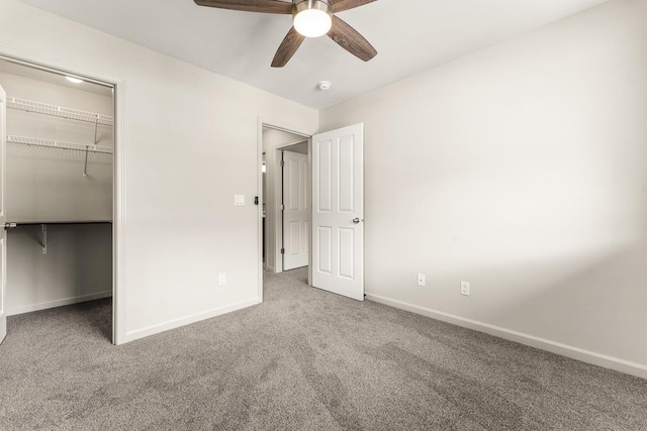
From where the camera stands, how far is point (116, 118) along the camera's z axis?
7.00ft

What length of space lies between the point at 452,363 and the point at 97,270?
383 cm

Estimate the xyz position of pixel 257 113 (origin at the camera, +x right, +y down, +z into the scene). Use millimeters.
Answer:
(-731, -1127, 3012)

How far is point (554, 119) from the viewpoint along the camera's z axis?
1979 mm

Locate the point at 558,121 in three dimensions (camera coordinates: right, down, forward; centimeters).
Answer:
(169, -68, 196)

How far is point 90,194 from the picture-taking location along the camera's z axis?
320 cm

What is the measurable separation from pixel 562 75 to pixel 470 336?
2.08 metres

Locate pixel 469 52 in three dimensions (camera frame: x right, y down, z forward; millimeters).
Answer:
(1263, -1407, 2359)

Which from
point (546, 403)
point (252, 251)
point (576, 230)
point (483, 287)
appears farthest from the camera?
point (252, 251)

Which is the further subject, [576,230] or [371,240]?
[371,240]

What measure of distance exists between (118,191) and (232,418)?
1.83 metres

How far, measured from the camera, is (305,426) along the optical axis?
1.32 meters

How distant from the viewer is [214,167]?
2680mm

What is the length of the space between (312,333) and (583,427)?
1661 millimetres

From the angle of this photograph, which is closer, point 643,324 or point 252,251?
point 643,324

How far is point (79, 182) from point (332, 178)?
2.92m

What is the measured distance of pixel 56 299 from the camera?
116 inches

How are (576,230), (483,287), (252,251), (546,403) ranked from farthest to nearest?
(252,251)
(483,287)
(576,230)
(546,403)

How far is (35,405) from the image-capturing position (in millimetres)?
1444

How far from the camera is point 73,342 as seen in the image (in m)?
2.13

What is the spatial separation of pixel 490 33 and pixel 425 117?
0.78 m

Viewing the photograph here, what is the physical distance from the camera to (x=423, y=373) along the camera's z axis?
1.73 m
